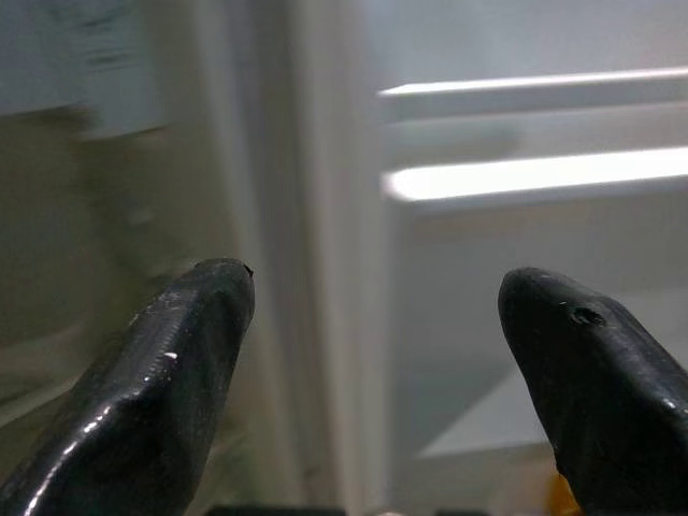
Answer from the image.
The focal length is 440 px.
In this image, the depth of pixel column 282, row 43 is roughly 24 centimeters.
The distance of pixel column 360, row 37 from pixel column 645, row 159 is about 17 centimeters.
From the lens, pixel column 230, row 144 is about 30 centimeters away.
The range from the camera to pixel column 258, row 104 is 27 centimeters.
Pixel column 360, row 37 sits 18 centimeters from the camera.
